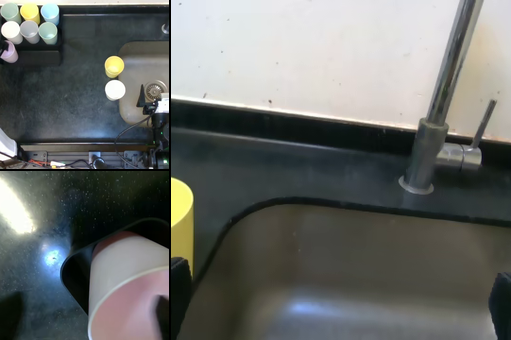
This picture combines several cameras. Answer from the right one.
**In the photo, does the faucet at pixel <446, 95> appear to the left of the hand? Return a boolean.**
False

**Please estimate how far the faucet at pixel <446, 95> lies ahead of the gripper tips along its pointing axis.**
28.3 cm.

